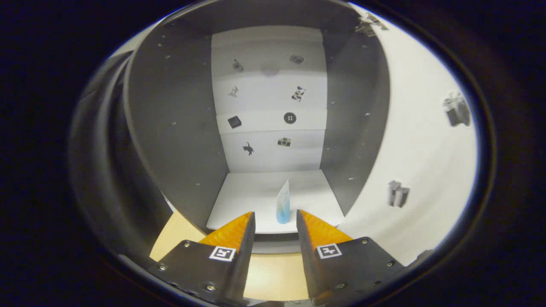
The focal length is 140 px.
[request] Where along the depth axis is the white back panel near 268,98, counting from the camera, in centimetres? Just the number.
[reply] 39.1
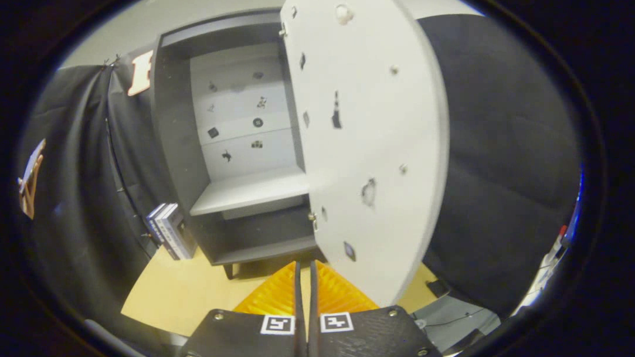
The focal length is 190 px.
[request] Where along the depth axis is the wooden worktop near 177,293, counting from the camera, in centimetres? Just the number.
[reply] 42.0
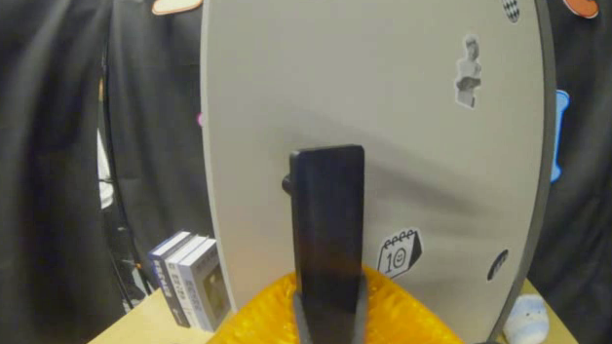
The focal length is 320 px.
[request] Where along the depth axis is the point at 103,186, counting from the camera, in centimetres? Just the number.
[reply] 78.5
